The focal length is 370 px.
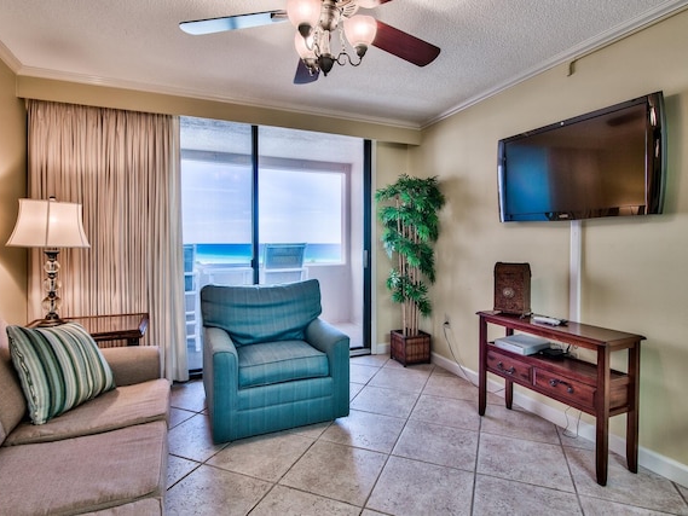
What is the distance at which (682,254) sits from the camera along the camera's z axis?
6.19 ft

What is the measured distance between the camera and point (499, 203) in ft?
9.50

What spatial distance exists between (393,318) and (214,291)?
2104mm

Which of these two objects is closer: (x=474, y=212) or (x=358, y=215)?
(x=474, y=212)

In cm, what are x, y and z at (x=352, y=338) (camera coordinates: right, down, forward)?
(10, 95, 436)

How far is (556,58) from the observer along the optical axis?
247 centimetres

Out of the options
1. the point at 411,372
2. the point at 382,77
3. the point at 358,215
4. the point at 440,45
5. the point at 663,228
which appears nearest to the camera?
the point at 663,228

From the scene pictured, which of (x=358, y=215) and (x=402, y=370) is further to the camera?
(x=358, y=215)

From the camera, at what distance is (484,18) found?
2067mm

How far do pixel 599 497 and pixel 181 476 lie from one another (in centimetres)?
210

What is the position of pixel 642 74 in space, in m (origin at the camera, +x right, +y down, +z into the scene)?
(1.67, -1.03, 2.05)

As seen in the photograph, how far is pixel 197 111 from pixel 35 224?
1485 millimetres

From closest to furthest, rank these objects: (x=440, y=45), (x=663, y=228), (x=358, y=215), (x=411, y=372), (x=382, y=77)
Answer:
(x=663, y=228) < (x=440, y=45) < (x=382, y=77) < (x=411, y=372) < (x=358, y=215)

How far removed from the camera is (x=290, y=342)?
2789mm

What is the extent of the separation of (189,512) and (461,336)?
2576mm

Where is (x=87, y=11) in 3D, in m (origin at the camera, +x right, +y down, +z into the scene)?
(-1.39, -1.34, 2.03)

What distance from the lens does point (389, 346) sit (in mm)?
4102

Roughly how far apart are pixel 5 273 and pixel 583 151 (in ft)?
12.5

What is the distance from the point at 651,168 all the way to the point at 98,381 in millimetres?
3004

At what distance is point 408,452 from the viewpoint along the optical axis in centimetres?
218

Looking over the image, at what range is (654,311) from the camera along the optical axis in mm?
2011

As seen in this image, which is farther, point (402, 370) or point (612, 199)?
point (402, 370)

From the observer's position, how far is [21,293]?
8.96ft
